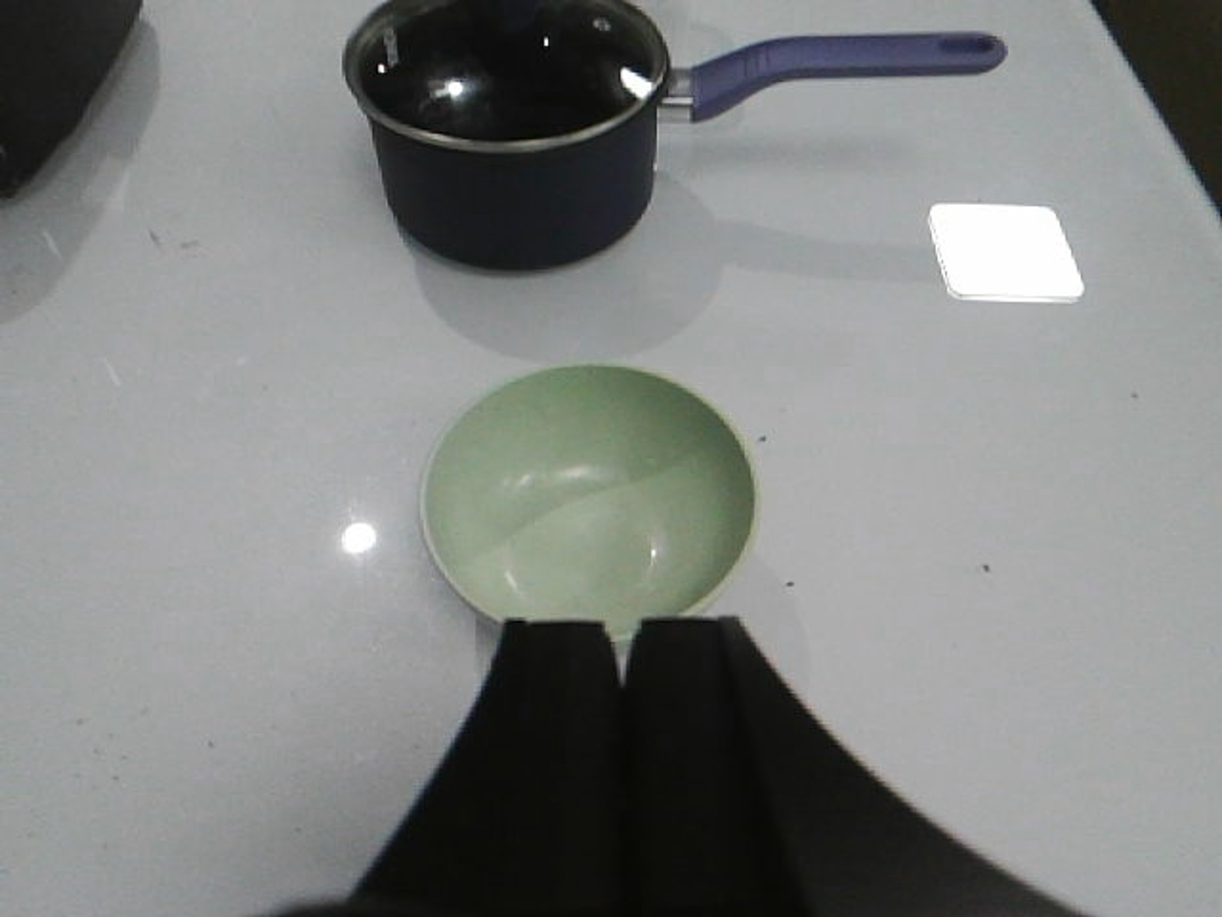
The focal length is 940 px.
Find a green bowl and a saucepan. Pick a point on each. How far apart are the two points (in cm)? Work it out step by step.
Green bowl: pixel (587, 495), depth ~ 44.4 cm
Saucepan: pixel (516, 132), depth ~ 46.7 cm
Offset across the image ~ 18.2 cm
Depth offset = 46.7 - 44.4 = 2.3 cm
Total distance = sqrt(offset across the image**2 + depth offset**2) = sqrt(18.2**2 + 2.3**2) = 18.3 cm
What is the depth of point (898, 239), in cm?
55.7
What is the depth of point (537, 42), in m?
0.50
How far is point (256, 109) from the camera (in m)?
0.62
